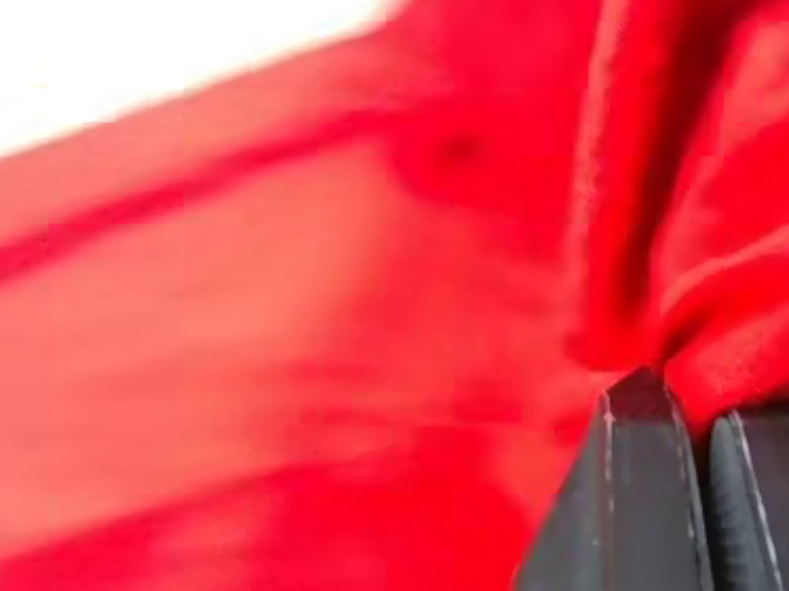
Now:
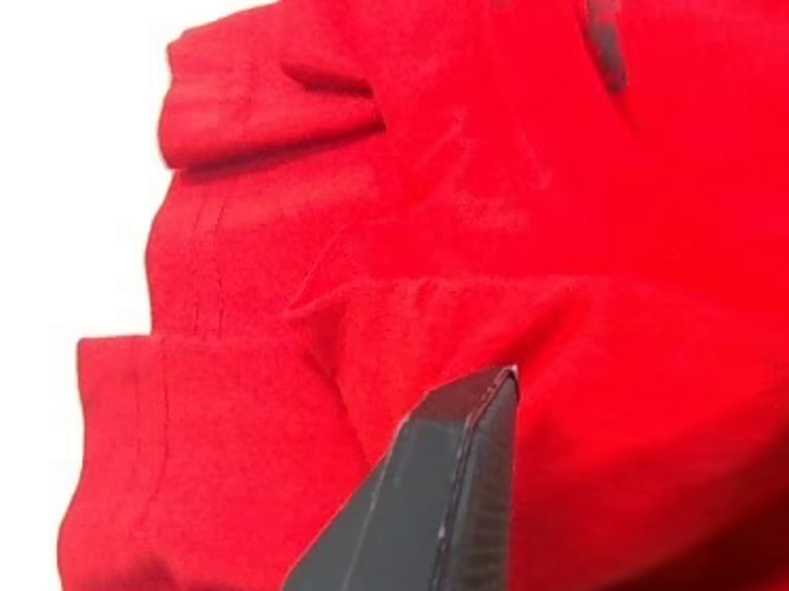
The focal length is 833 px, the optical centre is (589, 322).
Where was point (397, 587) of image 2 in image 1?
on the gripper
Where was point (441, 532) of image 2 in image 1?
on the gripper
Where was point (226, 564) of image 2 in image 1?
out of view
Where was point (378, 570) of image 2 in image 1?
on the gripper
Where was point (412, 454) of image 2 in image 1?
on the gripper
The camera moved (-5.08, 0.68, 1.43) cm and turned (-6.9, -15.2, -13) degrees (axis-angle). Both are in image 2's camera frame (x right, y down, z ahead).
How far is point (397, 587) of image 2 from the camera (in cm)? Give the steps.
In image 1: it moves with the camera, so can't triangulate
Depth by eye ~ 6.1 cm
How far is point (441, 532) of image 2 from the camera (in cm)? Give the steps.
In image 1: it moves with the camera, so can't triangulate
Depth by eye ~ 6.5 cm
